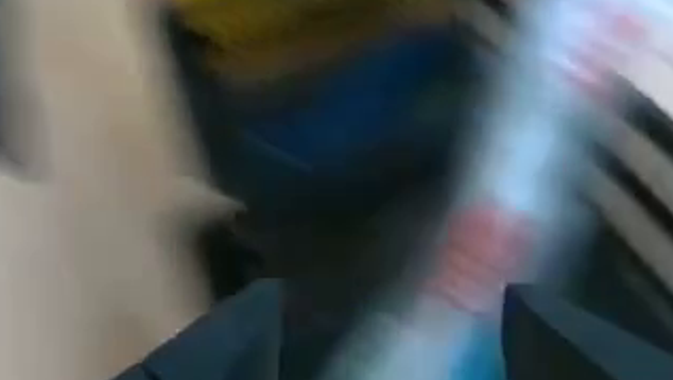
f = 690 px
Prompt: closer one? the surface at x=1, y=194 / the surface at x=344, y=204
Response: The closer one is the surface at x=344, y=204.

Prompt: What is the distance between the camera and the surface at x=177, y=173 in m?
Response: The surface at x=177, y=173 sits about 0.291 meters away.

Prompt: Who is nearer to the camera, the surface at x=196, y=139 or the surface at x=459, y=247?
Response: the surface at x=459, y=247

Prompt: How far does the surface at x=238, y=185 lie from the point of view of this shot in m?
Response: It's roughly 0.213 meters from the lens.

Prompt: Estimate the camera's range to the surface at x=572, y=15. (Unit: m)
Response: Its depth is about 0.214 meters.

